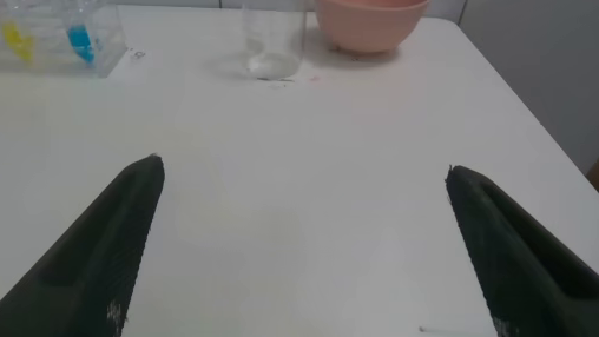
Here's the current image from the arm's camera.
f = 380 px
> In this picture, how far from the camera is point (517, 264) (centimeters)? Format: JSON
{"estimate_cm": 8.8}
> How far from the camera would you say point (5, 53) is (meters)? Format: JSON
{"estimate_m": 0.443}
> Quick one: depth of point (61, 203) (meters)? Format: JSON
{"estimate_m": 0.285}
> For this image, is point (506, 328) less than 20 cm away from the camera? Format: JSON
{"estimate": true}
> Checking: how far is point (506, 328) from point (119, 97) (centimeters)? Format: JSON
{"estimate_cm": 42.1}
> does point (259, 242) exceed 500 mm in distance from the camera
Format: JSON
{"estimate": false}
